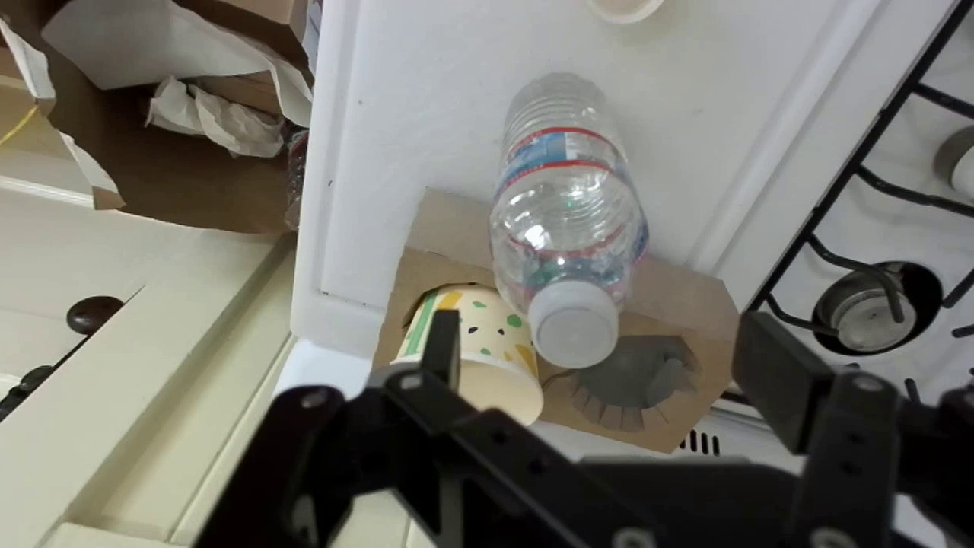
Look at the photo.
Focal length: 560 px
### To pick up the cap at [573, 314], how wide is it across (mm)? Tell me briefly.
27 mm or so.

### What's the z-distance of the cup from the camera (mm)? Tell me briefly.
The cup sits about 283 mm away.

### What's the camera depth reading for the cap at [573, 314] (mm)? Tell me briefly.
I'd say 170 mm.

